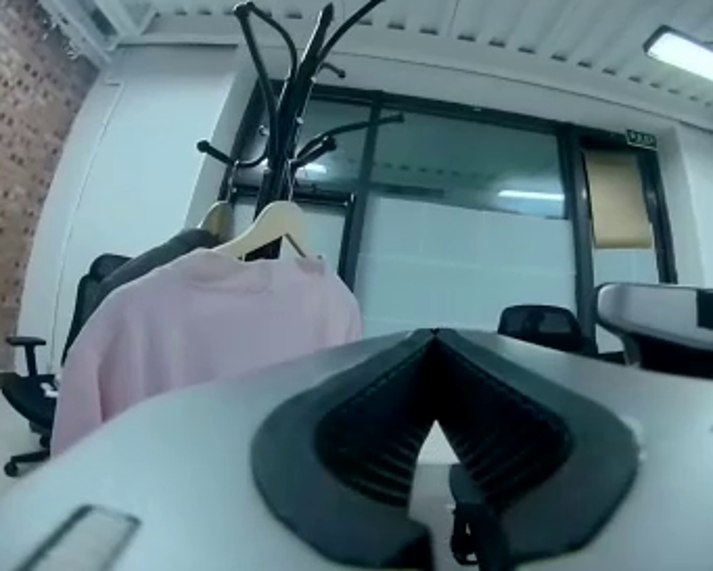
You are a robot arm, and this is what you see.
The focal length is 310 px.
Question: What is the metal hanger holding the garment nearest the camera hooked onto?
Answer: That hanger looks wooden rather than metal, and it hangs on the black coat stand.

Question: Determine whether the spot at pixel (500, 26) is located at a distance greater than 0.74 m from the camera.
Answer: yep

Question: The spot at pixel (569, 70) is less than 1 m from camera, true?
Answer: nope

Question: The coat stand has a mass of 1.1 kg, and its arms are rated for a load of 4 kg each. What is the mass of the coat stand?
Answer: The coat stand has a mass of 1.1 kg.

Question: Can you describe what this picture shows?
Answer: Seen past a gripper's dark ribbed fingers, an office-like room has a pink top and a dark garment hanging on a black coat stand, with office chairs, a brick wall and large dark-framed windows behind.

Question: If I'm looking through this camera, how far away is the spot at pixel (479, 277), in m?
Answer: 2.03 m

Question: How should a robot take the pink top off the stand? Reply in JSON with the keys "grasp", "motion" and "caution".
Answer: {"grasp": "hold the hanger near its hook", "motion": "lift the hook clear of the stand, then move away slowly", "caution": "avoid snagging the dark garment behind it or tipping the stand"}

Question: In this picture, how far from the camera is the point located at (197, 318), in m?
Answer: 0.33 m

